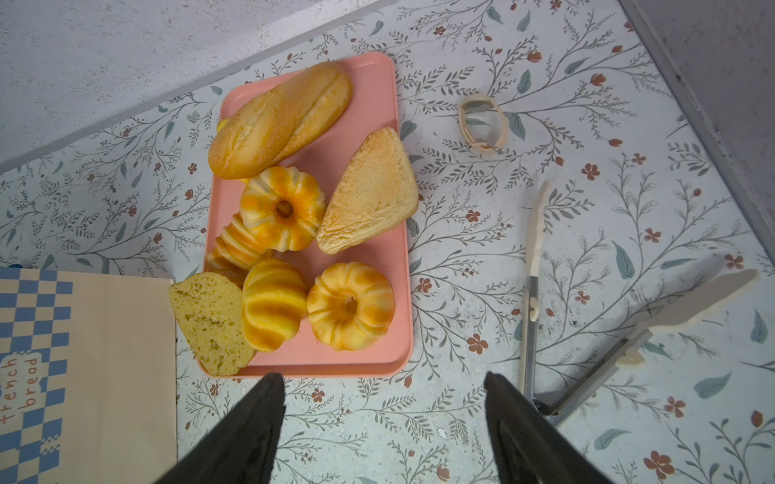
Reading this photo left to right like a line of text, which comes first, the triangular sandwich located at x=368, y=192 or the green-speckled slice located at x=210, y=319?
the green-speckled slice
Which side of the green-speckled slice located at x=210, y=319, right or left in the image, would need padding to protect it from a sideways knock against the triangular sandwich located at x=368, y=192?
right
